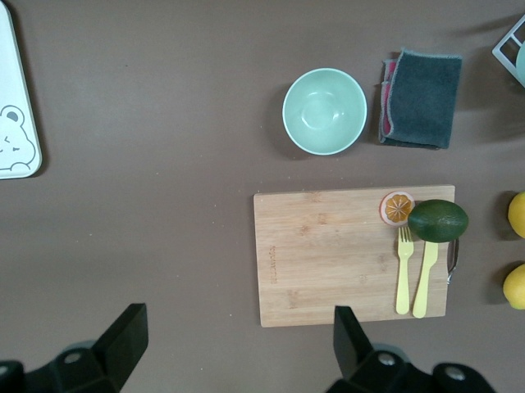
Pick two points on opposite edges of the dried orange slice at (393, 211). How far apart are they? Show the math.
True span ≈ 5.7 cm
Opposite edges: (388, 224), (403, 192)
Apparent span = √((403 − 388)² + (224 − 192)²) = 35 px
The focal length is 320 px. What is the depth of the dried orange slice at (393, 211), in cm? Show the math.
Depth = focal length × true span / apparent span = 320 × 5.7 / 35 = 52.1 cm
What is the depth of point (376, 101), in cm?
49.6
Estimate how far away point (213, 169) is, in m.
0.515
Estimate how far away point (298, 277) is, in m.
0.540
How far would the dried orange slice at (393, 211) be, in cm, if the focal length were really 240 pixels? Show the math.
Depth = focal length × true span / apparent span = 240 × 5.7 / 35 = 39.1 cm
